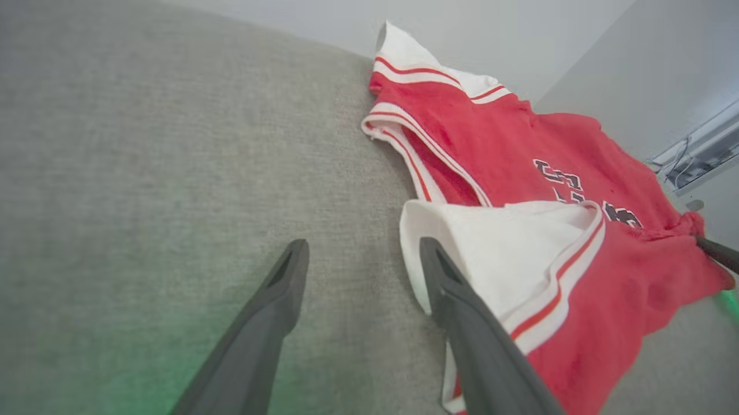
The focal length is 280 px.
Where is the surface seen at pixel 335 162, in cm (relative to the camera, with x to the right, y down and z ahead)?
(-1.8, -1.9, 15.6)

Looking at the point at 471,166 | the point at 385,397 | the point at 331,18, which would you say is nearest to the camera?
the point at 385,397

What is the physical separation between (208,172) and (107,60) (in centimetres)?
9.3

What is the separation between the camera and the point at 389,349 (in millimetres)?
108

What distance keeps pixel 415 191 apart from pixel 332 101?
0.275ft

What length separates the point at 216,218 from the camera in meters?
0.113

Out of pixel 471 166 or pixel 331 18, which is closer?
pixel 471 166

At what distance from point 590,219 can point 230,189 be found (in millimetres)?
206

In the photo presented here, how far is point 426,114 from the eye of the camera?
0.690 ft

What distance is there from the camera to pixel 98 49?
0.484 ft

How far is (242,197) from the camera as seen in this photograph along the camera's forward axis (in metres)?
0.123

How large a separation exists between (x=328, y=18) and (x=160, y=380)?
46.1 centimetres

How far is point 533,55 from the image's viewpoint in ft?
1.855

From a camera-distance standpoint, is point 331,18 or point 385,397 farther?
point 331,18

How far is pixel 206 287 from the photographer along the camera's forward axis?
98 millimetres

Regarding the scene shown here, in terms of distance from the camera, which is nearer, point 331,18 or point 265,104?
point 265,104

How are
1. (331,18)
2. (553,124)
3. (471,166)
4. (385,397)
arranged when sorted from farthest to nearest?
(331,18), (553,124), (471,166), (385,397)

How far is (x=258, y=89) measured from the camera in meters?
0.172

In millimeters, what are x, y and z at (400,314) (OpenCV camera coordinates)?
(14, 50, 118)

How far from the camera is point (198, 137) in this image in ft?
0.439

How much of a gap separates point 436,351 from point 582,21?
0.689 metres

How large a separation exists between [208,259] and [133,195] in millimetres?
39

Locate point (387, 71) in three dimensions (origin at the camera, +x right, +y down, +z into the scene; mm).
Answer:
(15, -98, 221)
